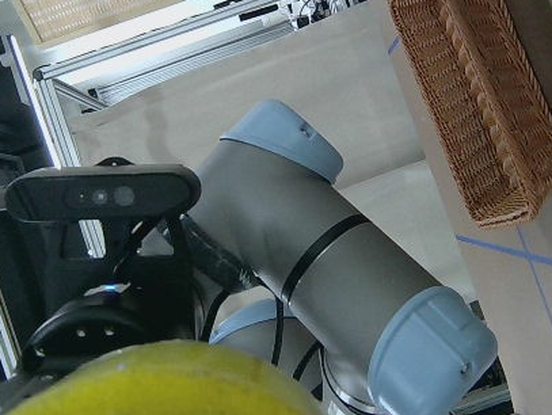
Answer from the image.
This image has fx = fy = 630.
How far is the spot at pixel (529, 208) from where the picture was taken?
586 millimeters
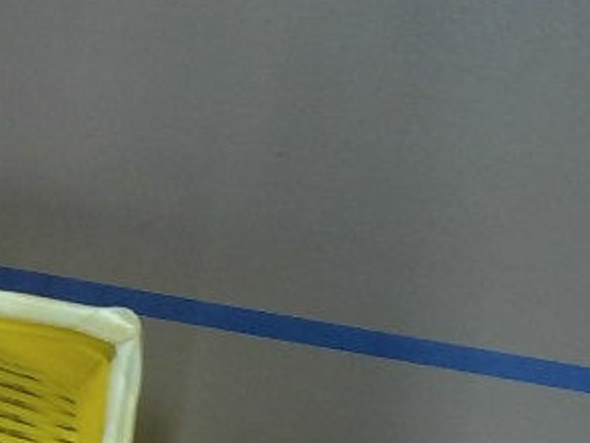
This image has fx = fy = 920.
How far is the spot at pixel (124, 152) from where the picture was taken?
379 millimeters
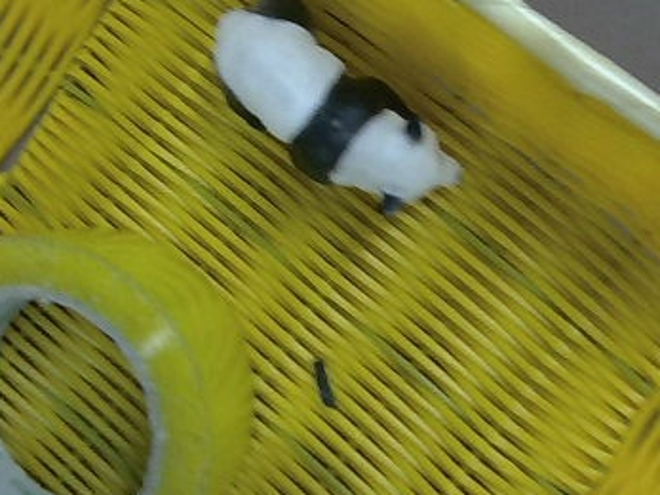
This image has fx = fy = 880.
How far is the spot at pixel (92, 8) from where the picture was taken?
304 millimeters
